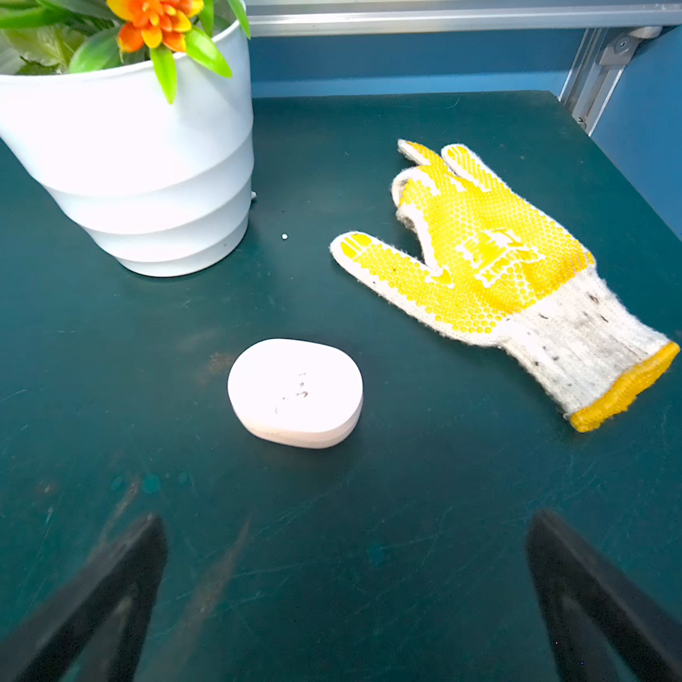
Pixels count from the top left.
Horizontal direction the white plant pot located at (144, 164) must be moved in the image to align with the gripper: right.
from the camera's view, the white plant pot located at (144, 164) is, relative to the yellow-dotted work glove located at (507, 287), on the left.
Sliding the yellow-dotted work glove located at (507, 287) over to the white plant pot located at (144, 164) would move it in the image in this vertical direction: up.
